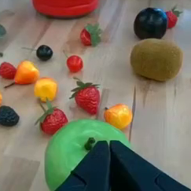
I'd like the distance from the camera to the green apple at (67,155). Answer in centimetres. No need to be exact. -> 19 centimetres.
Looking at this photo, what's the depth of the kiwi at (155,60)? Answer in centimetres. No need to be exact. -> 35 centimetres.
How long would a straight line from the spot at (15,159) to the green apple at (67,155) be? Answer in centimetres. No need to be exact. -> 10 centimetres.
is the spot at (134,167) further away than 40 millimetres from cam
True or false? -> True.
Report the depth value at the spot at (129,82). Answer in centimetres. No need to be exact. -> 37 centimetres.
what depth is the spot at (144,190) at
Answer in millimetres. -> 63 millimetres.
